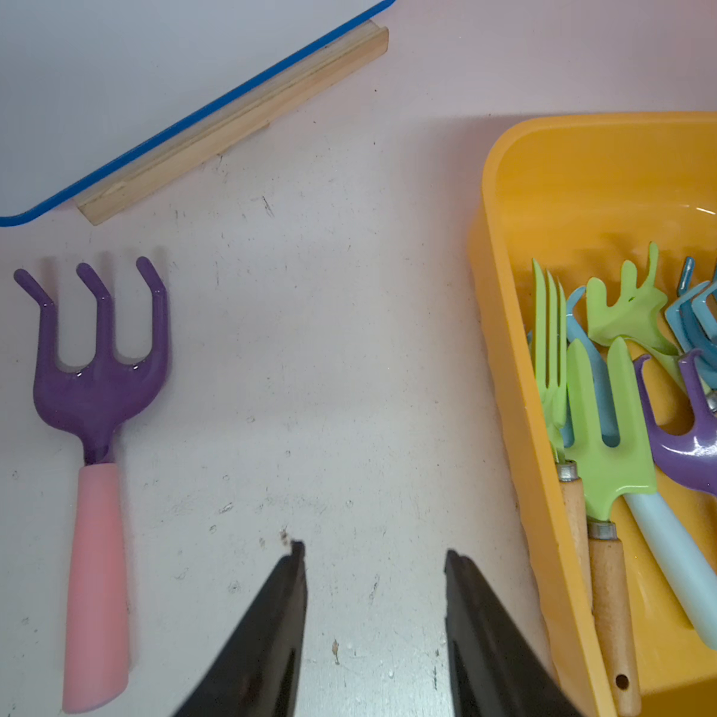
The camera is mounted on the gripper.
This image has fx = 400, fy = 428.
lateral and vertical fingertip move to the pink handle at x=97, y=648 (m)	0.13 to the left, 0.11 down
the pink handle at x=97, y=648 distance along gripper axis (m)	0.05
